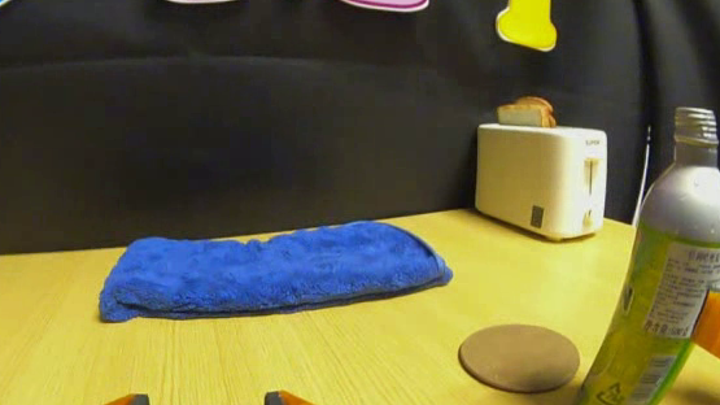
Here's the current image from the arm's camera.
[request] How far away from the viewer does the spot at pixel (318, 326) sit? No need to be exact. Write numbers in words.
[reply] two hundred ninety-nine millimetres
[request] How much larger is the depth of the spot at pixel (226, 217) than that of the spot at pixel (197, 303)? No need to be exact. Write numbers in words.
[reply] one hundred ninety-seven millimetres
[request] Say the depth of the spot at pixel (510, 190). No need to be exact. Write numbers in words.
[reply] five hundred seventy-two millimetres
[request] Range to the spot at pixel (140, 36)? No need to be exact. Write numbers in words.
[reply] three hundred sixty-seven millimetres
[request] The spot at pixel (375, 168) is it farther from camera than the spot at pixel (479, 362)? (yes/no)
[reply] yes
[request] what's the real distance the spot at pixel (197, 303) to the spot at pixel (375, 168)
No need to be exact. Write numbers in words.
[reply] three hundred twenty-nine millimetres
